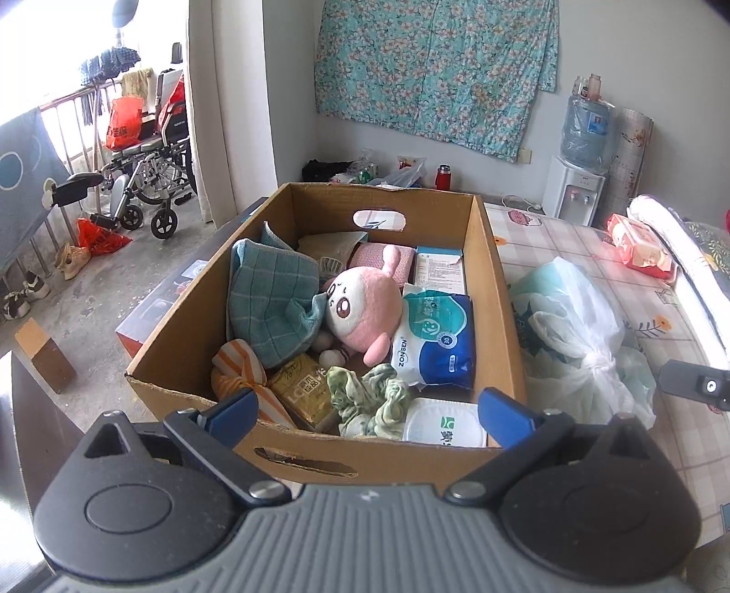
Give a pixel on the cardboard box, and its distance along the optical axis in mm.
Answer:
(494, 292), 297 mm

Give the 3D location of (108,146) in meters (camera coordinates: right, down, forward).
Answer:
(-1.481, -0.926, 1.346)

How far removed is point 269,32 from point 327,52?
0.526 meters

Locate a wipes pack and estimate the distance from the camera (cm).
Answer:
(435,342), 33.2 cm

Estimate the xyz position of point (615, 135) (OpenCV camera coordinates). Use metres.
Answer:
(1.370, -0.972, 1.347)

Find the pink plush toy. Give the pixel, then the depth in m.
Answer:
(353,305), 0.336 m

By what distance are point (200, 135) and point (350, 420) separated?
62.68 inches

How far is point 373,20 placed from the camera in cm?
136.3

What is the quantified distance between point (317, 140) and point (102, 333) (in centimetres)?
159.7

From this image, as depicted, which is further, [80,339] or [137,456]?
[80,339]

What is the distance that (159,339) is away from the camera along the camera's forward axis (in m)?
0.243

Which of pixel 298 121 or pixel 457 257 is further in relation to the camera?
pixel 298 121

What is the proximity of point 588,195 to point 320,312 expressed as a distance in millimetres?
1820

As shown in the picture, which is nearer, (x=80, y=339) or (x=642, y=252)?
(x=642, y=252)

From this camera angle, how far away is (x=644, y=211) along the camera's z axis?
2.026 feet

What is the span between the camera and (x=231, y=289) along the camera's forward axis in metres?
0.338

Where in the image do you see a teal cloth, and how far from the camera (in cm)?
[269, 297], 36.6 cm

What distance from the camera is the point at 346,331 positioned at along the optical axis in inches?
13.46

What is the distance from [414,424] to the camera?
24.8 cm

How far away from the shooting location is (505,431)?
0.107 m

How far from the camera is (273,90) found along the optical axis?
1.301 m
